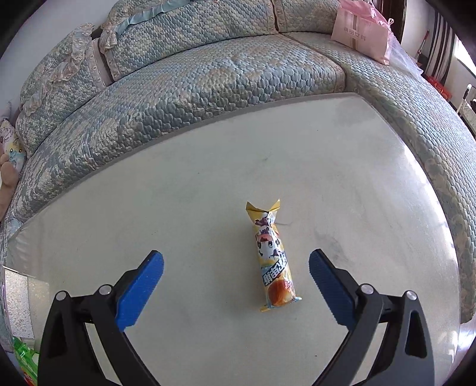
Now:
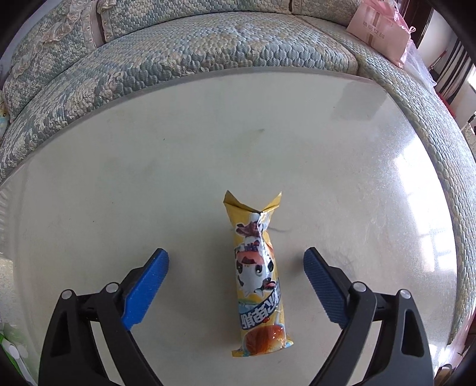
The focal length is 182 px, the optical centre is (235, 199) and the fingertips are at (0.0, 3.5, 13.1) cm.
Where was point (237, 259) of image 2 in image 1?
[257, 240]
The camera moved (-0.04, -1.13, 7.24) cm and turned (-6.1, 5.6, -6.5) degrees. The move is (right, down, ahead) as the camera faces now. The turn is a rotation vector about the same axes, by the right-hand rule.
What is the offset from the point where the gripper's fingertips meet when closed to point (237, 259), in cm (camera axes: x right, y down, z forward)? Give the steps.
Match in image 1: (257, 240)
Lens distortion: small
Without the rotation = (257, 240) rotated by (6.1, -5.6, 6.5) degrees = (235, 221)
Disparity in y = 221 − 259 = -38 px
Pixels from centre = 221 − 199 = 22 px
Depth = (focal length × move down − pixels from centre × move ahead) / disparity = (182 × (-1.13) − 22 × 7.24) / (-38) = (-205.66 − 159.28) / (-38) = -364.94 / (-38) = 9.6 cm
Right of the camera = (x − centre x) × depth / focal length = (237 − 235) × 9.6 / 182 = 0.1 cm
Down from the camera = (y − centre y) × depth / focal length = (259 − 199) × 9.6 / 182 = 3.2 cm
From the fingertips = (right, down, depth) − fingertips = (0.1, 3.2, 9.6) − (0.0, 3.5, 13.1) = (0.1, -0.3, -3.5) cm
Would closing now pinch that exact spot? maybe
